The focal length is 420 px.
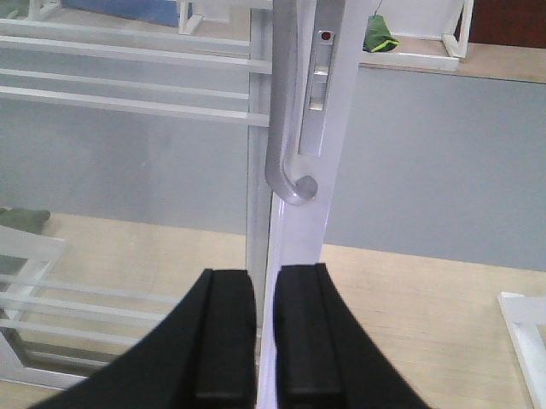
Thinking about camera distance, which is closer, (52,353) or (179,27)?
(179,27)

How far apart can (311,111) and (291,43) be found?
0.288 ft

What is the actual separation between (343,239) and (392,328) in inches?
14.98

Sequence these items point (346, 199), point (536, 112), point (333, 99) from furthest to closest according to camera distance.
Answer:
1. point (536, 112)
2. point (346, 199)
3. point (333, 99)

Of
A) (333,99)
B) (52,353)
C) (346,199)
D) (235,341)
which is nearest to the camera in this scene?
(235,341)

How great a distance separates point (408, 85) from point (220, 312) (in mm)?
2535

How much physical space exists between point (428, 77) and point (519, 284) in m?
1.523

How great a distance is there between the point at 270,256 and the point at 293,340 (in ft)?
1.708

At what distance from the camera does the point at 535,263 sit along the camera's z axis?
1439mm

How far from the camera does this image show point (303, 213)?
1.837 feet

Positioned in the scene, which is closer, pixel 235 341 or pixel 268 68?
pixel 235 341

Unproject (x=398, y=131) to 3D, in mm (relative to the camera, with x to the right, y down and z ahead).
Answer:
(660, -265, 2037)

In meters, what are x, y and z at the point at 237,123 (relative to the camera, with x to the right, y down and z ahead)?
(-0.029, -0.076, 0.510)

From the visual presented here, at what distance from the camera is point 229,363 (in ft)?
0.269

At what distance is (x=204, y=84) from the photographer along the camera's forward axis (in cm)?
49.4

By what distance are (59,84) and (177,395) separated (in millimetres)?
540

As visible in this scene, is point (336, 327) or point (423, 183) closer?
point (336, 327)

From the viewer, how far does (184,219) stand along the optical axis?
2.062ft

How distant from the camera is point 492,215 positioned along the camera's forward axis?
1.606 m

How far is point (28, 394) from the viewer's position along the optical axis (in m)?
1.004

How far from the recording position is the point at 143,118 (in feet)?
1.717

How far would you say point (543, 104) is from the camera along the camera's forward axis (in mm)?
2257

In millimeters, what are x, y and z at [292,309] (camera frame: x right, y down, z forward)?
(7, 27, 93)
